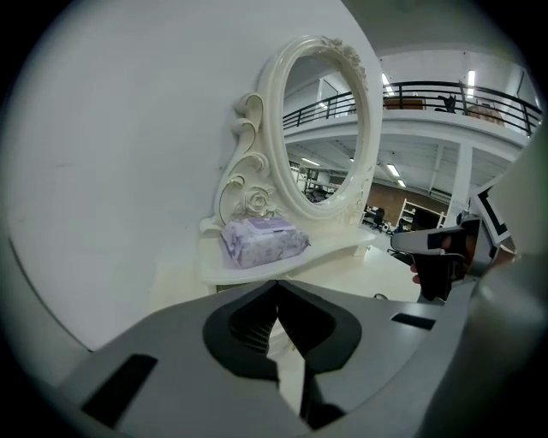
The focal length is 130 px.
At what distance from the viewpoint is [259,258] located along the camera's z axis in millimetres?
218

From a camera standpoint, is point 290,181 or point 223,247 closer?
point 223,247

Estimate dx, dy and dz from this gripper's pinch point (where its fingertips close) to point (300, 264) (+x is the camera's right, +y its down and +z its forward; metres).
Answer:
(0.046, 0.046, 0.159)

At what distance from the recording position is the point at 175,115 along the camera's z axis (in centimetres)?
17.0

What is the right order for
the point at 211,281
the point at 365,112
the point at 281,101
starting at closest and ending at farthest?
1. the point at 211,281
2. the point at 281,101
3. the point at 365,112

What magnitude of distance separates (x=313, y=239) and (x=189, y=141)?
410 millimetres

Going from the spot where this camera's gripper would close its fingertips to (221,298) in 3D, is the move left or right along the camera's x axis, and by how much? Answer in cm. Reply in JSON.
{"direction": "left", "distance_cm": 4.3}

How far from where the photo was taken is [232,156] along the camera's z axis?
263 mm

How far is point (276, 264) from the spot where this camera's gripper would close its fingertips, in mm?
138

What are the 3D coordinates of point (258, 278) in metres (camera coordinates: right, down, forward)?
(-0.029, 0.101, 0.206)

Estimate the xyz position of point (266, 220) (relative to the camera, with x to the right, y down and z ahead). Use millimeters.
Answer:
(-18, 3, 267)

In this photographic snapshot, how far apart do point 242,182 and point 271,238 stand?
0.138 metres

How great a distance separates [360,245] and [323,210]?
9.89 inches

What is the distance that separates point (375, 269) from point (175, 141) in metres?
0.729

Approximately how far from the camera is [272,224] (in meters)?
0.252

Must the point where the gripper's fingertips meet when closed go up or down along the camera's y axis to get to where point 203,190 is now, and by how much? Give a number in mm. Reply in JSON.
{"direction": "up", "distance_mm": 117}

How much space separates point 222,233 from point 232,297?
0.677ft

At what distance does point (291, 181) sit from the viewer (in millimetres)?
318

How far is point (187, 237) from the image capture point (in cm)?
27.7

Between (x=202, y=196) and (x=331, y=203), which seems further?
(x=331, y=203)

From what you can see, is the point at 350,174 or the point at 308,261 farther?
the point at 350,174

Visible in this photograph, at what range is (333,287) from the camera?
324mm

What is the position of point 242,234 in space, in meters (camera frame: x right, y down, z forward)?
(-0.053, 0.026, 0.208)

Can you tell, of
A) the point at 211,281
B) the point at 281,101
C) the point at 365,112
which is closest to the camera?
the point at 211,281

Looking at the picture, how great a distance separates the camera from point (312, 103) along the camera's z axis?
11.077 ft

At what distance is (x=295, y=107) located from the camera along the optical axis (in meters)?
3.879

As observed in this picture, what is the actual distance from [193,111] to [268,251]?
0.311 meters
